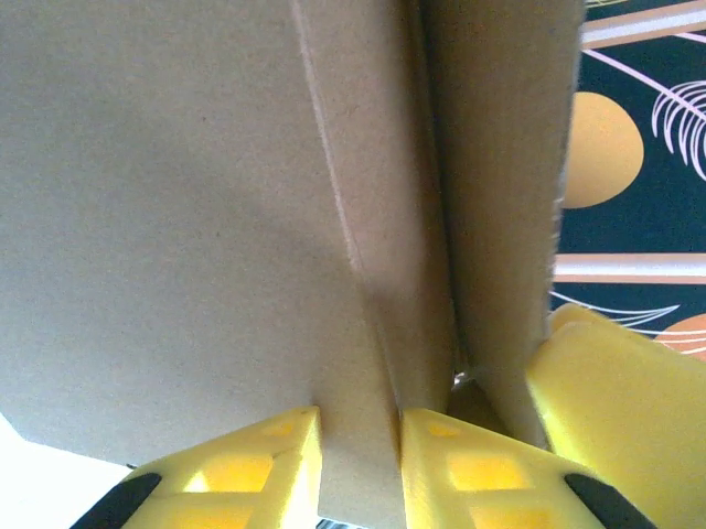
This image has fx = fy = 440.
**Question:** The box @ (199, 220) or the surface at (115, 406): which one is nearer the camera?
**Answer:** the box @ (199, 220)

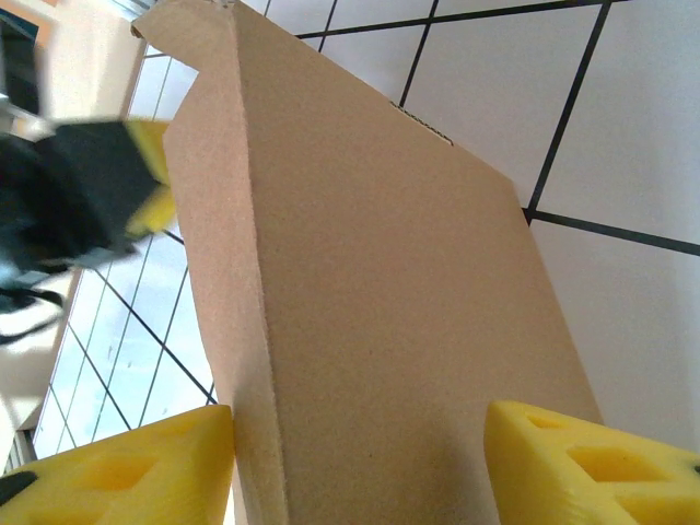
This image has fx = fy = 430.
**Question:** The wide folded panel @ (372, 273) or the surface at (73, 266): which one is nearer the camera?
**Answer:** the wide folded panel @ (372, 273)

